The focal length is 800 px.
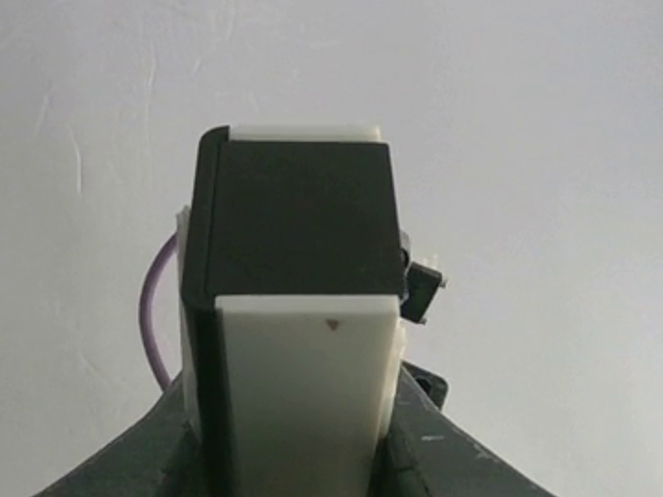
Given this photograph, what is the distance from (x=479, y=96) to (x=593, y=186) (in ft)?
0.519

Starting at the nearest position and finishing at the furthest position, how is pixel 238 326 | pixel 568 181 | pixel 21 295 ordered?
pixel 238 326 → pixel 21 295 → pixel 568 181

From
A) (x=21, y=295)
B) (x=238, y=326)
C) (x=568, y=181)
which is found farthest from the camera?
(x=568, y=181)

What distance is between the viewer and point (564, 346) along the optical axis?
2.870 ft

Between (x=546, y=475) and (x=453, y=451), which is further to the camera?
(x=546, y=475)

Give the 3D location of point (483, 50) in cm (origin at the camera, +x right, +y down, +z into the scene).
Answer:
(15.7, -20.5, 83.5)

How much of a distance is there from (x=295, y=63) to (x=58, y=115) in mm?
241

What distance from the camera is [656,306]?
2.889ft

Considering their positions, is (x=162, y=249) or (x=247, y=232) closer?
(x=247, y=232)

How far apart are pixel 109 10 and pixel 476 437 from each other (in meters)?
0.587

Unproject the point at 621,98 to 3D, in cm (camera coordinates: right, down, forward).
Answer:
(30.8, -15.9, 85.7)

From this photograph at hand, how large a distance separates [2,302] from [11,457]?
0.526ft

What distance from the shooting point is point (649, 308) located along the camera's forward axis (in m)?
0.879

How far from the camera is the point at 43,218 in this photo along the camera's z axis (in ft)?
2.554

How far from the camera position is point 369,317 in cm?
8.5

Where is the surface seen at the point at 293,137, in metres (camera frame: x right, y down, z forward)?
(-0.005, -0.014, 0.098)

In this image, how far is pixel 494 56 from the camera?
2.745 feet

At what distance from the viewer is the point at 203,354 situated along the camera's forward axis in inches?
3.46

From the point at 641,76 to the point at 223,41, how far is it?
1.451 ft

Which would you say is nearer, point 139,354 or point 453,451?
point 453,451

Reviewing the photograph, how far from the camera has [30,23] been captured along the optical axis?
761mm

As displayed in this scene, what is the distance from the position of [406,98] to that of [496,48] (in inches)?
4.26

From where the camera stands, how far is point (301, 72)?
31.94 inches
